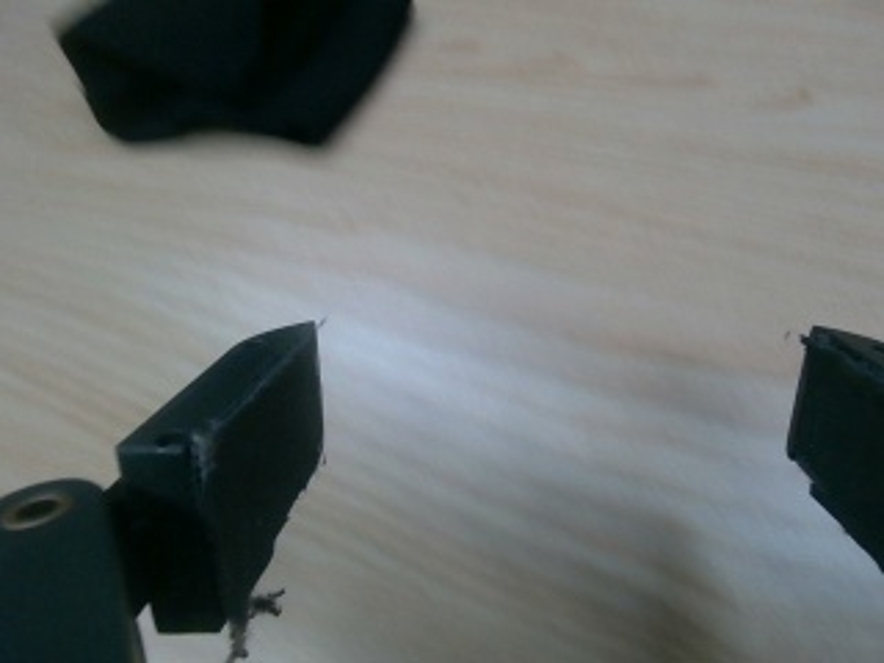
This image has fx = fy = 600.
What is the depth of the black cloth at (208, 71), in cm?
20.9
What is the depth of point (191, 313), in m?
0.174
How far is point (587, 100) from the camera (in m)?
0.209
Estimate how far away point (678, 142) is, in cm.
19.4
